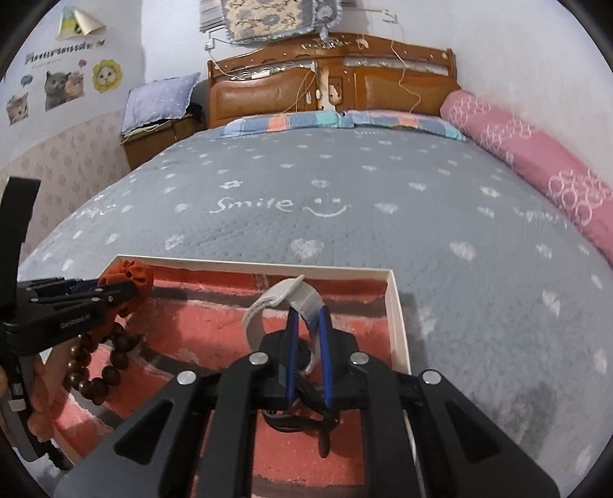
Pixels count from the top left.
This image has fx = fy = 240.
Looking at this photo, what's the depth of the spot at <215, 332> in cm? Approximately 19.2 centimeters.
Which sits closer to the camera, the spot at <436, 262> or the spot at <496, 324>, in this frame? The spot at <496, 324>.
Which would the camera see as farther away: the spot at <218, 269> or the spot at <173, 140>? The spot at <173, 140>.
